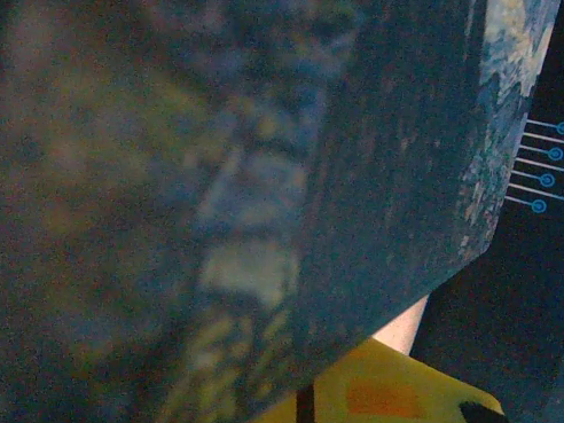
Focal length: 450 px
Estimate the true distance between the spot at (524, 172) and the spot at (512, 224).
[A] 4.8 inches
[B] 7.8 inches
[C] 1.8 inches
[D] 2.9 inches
D
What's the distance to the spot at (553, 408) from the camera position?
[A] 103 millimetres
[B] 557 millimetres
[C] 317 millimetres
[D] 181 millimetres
B
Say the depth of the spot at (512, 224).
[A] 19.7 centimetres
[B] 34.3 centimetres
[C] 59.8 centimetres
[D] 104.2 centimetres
C
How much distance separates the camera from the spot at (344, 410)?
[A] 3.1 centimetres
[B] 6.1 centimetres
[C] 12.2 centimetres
B
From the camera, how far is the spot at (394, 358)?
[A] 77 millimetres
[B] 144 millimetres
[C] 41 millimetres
A
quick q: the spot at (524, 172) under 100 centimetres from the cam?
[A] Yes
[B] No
A
